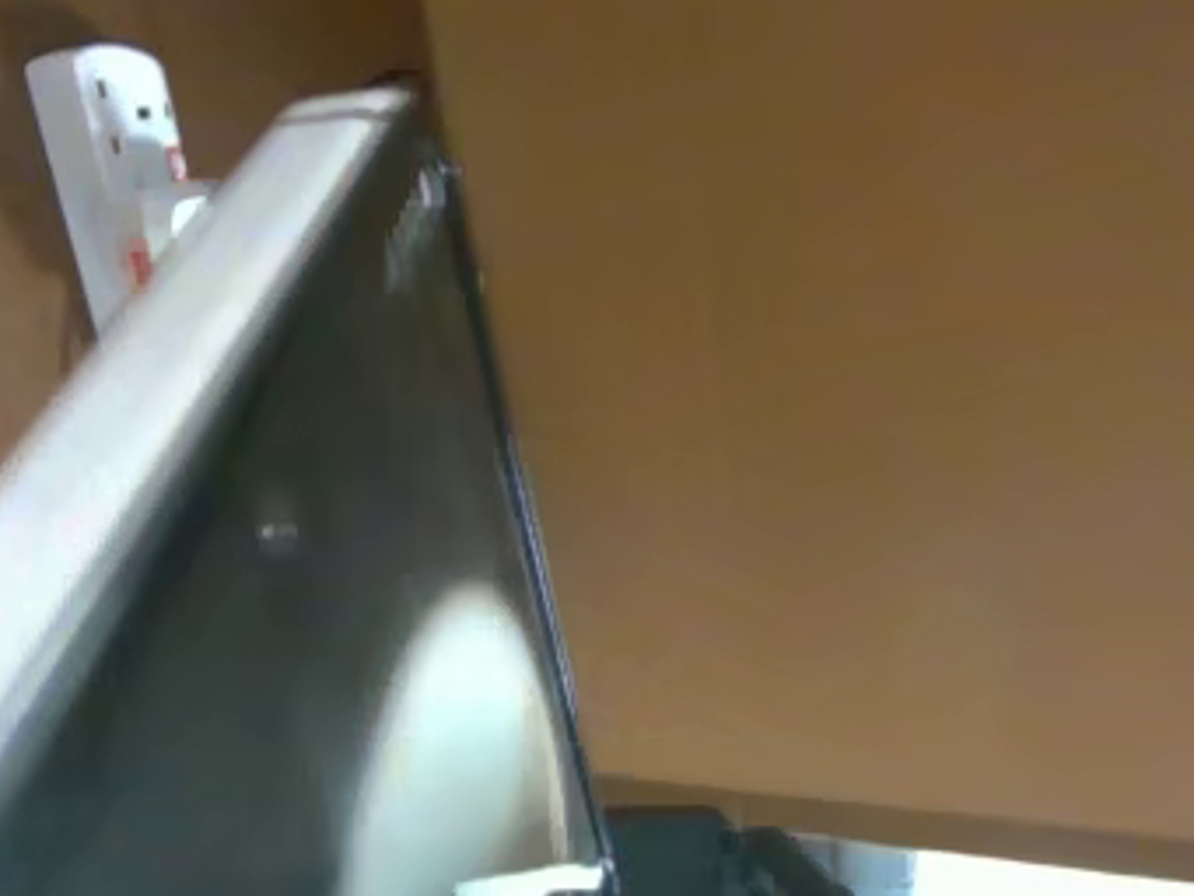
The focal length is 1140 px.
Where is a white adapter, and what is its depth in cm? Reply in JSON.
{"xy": [131, 197], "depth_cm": 45.2}
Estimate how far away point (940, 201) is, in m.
0.73
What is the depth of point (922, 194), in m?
0.73
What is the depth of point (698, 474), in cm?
85.6
